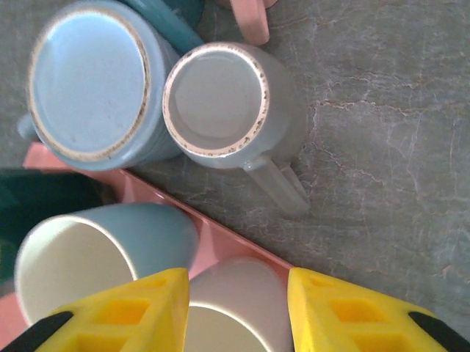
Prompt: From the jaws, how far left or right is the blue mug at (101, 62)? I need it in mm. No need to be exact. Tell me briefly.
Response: 81 mm to the left.

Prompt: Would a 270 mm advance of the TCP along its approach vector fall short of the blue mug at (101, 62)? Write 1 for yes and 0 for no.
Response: 0

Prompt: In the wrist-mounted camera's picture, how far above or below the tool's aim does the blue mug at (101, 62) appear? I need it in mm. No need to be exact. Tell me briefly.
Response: Estimate: 58 mm up.

